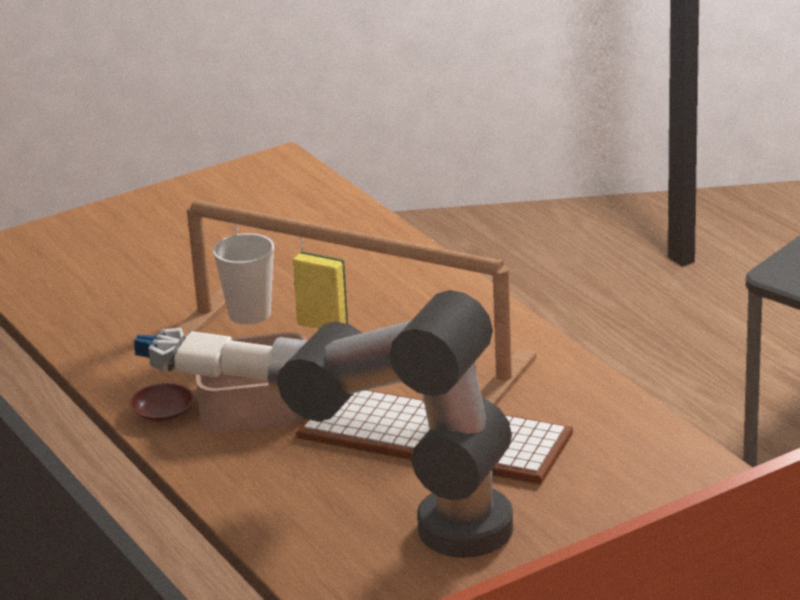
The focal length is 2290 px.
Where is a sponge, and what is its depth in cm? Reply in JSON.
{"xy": [319, 290], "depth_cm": 330.5}
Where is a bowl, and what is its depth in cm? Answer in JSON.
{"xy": [162, 401], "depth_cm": 325.8}
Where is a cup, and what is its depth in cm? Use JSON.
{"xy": [246, 276], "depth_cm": 330.2}
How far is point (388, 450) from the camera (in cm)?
311.0
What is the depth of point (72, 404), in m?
5.005
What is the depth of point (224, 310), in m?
3.484
